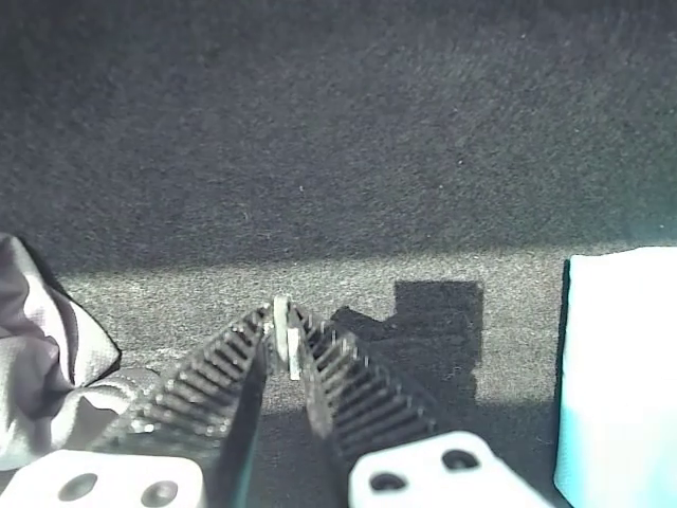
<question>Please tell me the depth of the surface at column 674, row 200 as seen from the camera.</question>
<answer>0.181 meters</answer>
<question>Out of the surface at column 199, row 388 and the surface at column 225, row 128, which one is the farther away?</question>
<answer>the surface at column 225, row 128</answer>
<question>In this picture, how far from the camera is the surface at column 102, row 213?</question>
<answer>0.179 meters</answer>
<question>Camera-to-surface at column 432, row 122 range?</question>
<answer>0.175 meters</answer>
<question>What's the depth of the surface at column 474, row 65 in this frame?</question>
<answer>0.170 meters</answer>
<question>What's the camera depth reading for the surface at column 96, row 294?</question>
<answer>0.187 meters</answer>
